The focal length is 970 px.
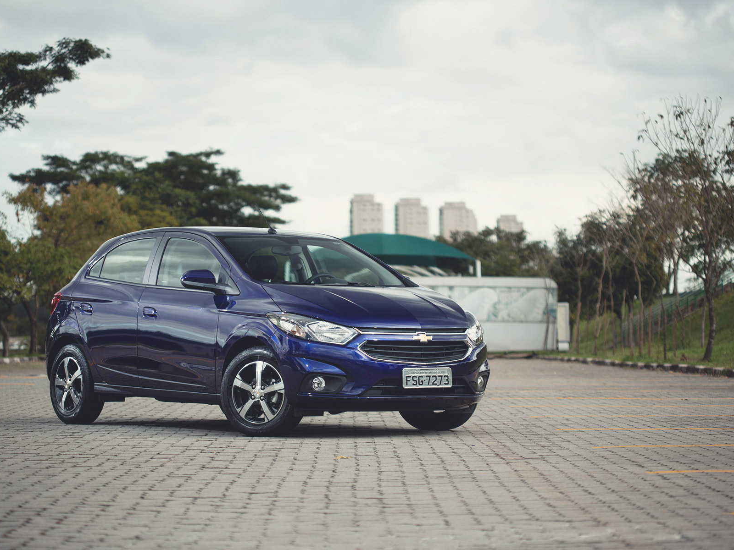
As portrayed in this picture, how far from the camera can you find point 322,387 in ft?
25.3

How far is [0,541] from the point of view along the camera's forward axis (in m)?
4.44

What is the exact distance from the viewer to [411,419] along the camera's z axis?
9.23 meters

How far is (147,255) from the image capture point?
9.32 meters

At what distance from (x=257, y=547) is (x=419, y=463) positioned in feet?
8.63

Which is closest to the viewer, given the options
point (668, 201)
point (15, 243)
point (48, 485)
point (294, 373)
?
point (48, 485)

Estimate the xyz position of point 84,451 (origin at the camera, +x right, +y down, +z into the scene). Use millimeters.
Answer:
(-2144, 1343, 7361)

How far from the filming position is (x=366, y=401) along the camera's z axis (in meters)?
7.75

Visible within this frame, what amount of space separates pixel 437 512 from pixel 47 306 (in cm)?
4392

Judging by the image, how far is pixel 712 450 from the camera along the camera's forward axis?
7539 millimetres

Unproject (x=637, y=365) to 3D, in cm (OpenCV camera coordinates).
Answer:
(734, 245, 2625)

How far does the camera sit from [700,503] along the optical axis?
17.4ft

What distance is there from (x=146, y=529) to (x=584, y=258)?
41574 millimetres

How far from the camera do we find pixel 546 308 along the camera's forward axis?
1609 inches

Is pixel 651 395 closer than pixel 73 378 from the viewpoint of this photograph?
No

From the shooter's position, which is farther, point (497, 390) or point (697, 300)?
point (697, 300)

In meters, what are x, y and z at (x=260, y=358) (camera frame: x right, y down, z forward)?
(-0.88, 0.68, 7.95)

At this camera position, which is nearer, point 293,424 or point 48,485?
point 48,485

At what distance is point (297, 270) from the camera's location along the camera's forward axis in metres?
8.74

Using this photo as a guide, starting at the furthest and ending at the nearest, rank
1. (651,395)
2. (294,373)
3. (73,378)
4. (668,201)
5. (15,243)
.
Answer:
(15,243) > (668,201) > (651,395) > (73,378) > (294,373)

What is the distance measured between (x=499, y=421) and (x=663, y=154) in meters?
16.9

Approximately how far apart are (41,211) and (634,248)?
27228mm

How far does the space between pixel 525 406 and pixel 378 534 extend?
780cm
